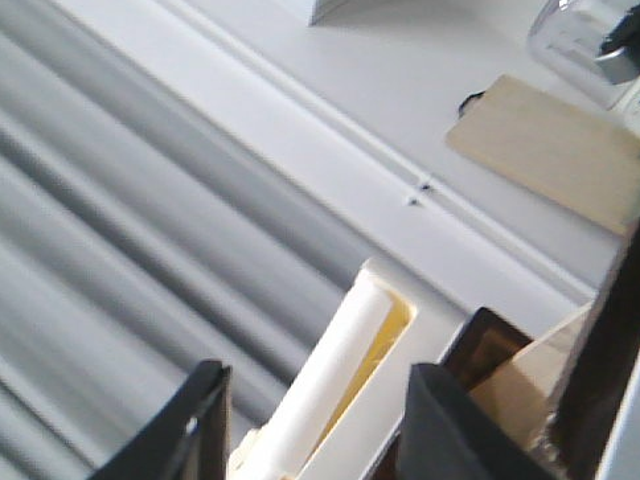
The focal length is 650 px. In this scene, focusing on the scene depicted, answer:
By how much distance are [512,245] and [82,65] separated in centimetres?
80.4

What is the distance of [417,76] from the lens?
1.290 metres

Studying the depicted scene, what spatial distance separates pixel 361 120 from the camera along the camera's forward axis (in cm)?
119.9

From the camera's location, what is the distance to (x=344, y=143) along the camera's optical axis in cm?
115.7

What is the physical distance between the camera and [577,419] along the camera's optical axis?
0.229 metres

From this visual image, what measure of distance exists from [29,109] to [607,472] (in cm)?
103.1

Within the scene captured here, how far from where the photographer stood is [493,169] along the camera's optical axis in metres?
1.204

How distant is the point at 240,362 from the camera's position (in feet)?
3.033

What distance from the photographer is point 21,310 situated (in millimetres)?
875

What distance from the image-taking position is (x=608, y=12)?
1.086m

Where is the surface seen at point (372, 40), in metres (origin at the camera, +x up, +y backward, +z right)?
(0.404, -1.311, 0.106)

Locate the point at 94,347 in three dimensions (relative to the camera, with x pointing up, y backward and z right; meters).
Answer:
(-0.141, -0.864, -0.297)

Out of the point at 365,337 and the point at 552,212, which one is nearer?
the point at 365,337

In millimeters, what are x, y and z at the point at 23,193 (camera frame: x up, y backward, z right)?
(67, -945, -429)

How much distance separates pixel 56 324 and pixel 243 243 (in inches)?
11.79

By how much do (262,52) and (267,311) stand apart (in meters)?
0.519

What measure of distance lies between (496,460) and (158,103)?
1.116 meters

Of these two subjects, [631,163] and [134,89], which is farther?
[631,163]

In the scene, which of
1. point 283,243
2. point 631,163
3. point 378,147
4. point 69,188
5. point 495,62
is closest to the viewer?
point 69,188

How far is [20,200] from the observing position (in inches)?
37.23

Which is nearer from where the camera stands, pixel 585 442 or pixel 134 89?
pixel 585 442

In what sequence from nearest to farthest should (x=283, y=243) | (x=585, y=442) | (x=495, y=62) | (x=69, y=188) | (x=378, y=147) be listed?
1. (x=585, y=442)
2. (x=69, y=188)
3. (x=283, y=243)
4. (x=378, y=147)
5. (x=495, y=62)

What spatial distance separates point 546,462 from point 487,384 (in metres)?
0.185
